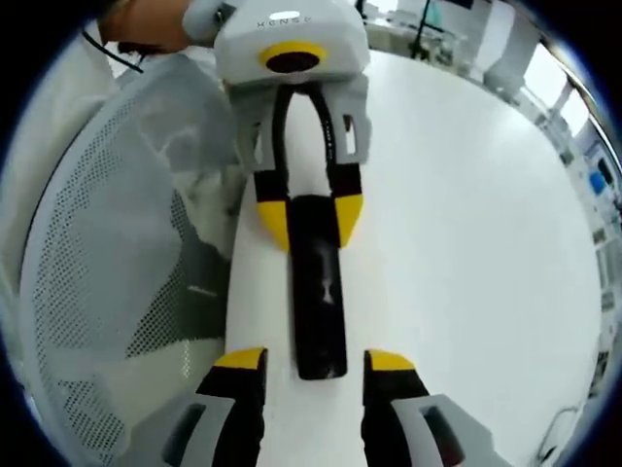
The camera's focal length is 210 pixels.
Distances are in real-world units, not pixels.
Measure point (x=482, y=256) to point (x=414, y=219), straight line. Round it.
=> about 11 centimetres
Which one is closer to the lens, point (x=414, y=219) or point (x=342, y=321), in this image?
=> point (x=342, y=321)
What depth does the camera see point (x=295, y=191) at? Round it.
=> about 21 centimetres
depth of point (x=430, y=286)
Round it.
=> about 18 centimetres
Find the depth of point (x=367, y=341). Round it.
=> about 17 centimetres
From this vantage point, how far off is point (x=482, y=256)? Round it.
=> about 19 centimetres
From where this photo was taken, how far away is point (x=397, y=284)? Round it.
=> about 18 centimetres
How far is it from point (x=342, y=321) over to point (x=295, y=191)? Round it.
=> about 14 centimetres
